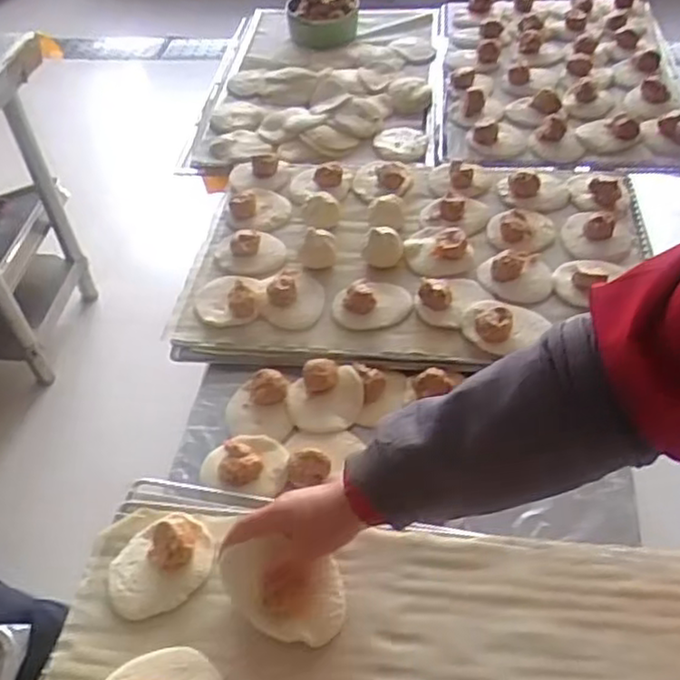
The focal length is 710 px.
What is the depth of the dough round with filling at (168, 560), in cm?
65.9
